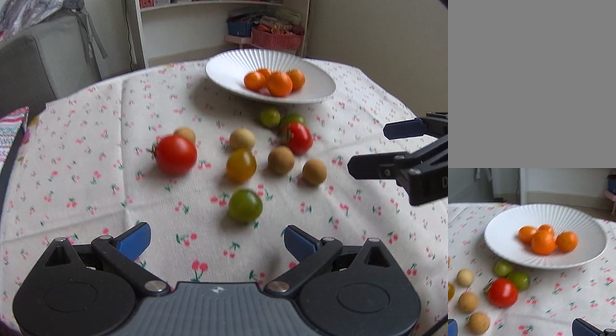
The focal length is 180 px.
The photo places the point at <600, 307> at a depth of 0.22 m.
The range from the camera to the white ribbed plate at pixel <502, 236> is 0.31 m.
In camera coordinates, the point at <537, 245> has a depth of 0.28 m.
